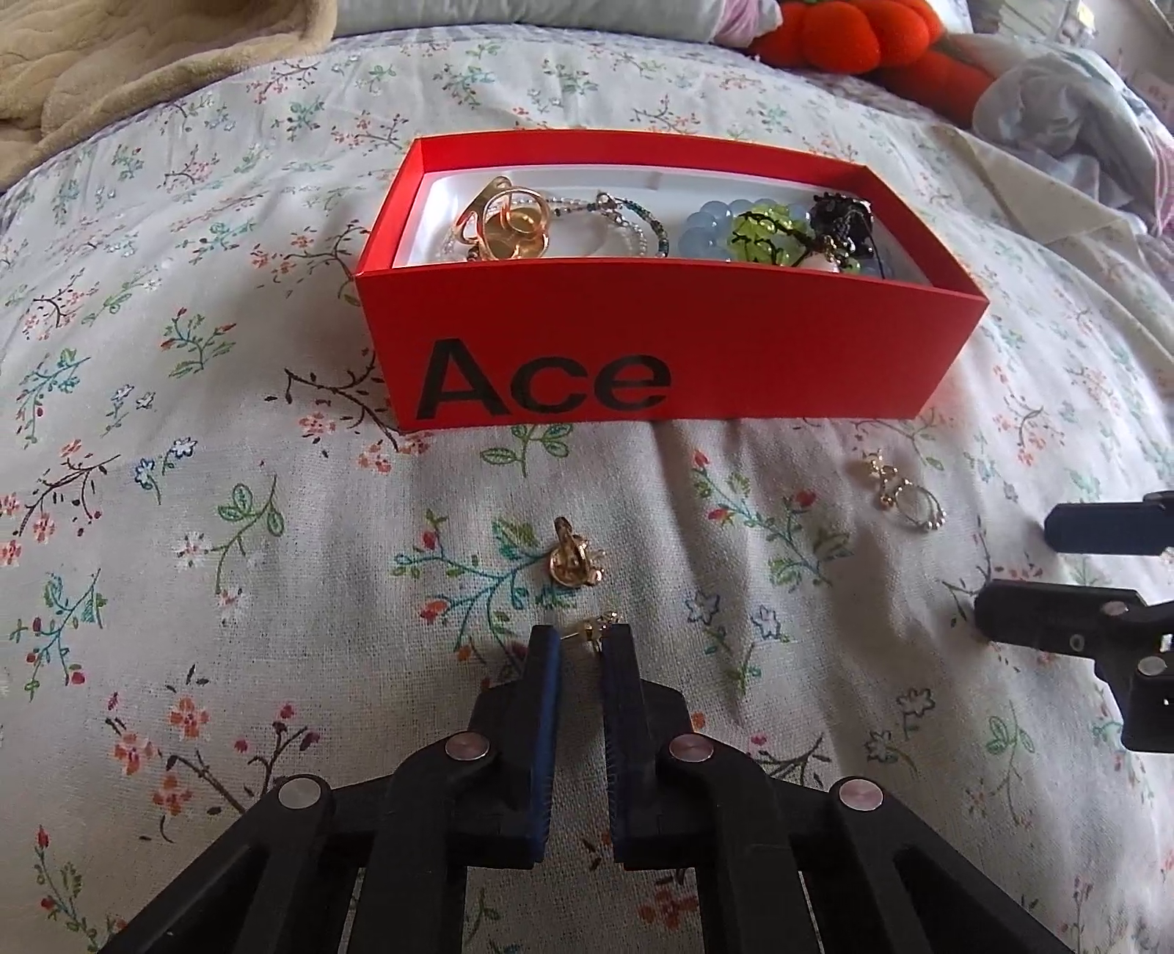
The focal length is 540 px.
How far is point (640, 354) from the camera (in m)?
0.14
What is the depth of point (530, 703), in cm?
8.9
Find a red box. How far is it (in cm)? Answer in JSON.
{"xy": [536, 339], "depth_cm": 13.1}
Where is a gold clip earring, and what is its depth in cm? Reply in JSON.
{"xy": [572, 561], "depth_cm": 13.2}
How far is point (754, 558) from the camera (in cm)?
13.9
